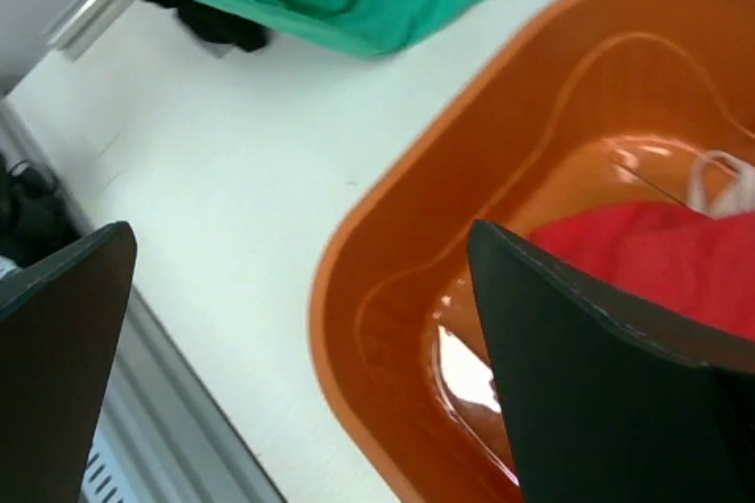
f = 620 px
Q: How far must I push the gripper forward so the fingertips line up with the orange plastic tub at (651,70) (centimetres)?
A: 18.4 cm
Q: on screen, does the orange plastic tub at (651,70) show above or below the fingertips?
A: above
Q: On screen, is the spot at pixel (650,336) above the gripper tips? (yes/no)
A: no
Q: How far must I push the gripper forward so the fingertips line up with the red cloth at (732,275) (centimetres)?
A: 5.0 cm
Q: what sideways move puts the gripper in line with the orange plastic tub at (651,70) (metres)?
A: right: 0.201 m
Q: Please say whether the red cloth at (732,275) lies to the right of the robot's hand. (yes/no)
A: yes
